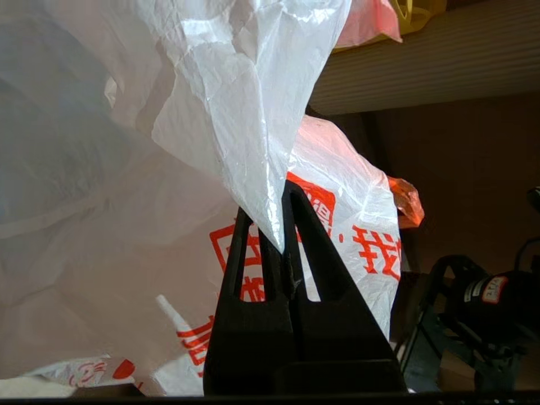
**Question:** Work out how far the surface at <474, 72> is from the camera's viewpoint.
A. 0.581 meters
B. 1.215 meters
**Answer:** A

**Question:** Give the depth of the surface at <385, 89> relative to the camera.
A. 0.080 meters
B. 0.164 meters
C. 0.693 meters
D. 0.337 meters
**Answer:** C

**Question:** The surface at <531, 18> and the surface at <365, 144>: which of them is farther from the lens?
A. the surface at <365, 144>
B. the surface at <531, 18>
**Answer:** A

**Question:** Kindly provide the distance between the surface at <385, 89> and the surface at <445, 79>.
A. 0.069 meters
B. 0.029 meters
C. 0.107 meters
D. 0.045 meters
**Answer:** C

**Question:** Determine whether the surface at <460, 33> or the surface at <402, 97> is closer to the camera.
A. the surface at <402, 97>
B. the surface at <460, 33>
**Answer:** B

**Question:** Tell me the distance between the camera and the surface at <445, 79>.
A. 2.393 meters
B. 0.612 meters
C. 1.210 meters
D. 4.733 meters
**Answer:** B

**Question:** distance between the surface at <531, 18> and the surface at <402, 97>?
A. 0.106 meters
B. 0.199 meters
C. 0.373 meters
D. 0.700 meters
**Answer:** B

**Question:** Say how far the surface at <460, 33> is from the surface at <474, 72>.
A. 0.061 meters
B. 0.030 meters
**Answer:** A

